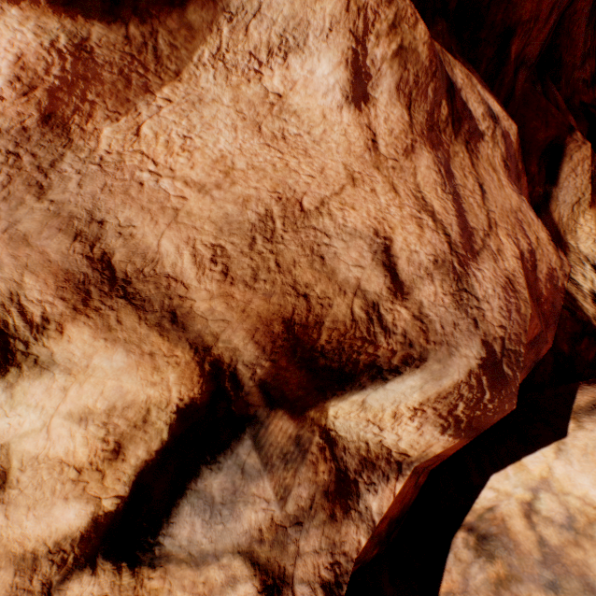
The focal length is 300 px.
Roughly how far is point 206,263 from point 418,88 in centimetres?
282

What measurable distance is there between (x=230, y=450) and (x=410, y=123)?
10.6 feet

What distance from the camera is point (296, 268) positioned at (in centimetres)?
193

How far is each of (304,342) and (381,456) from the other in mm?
1280

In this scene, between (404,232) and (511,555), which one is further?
(511,555)

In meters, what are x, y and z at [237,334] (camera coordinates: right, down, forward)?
(-0.37, 0.23, 1.84)

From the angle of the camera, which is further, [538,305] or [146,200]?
[538,305]

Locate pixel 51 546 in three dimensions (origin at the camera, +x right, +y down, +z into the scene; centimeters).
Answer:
(-144, 145, 175)

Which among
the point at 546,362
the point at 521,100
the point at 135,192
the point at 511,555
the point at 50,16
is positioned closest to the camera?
the point at 135,192

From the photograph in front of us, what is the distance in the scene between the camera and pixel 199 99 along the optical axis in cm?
232

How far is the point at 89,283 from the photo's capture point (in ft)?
5.34

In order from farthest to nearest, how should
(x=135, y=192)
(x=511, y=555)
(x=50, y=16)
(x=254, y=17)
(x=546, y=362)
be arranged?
(x=546, y=362) → (x=511, y=555) → (x=254, y=17) → (x=50, y=16) → (x=135, y=192)

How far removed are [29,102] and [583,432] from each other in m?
5.64

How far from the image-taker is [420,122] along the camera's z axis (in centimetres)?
298

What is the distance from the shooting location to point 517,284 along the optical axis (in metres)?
2.70

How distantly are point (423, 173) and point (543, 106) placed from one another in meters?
5.34

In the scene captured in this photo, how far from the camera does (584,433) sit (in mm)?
3296

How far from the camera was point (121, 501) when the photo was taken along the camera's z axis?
1.88 m

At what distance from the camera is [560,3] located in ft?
17.0

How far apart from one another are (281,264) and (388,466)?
1856mm

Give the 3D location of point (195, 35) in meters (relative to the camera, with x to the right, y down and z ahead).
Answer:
(-0.81, -2.08, 2.38)

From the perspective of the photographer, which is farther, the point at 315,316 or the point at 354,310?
the point at 354,310

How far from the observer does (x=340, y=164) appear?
2.48m
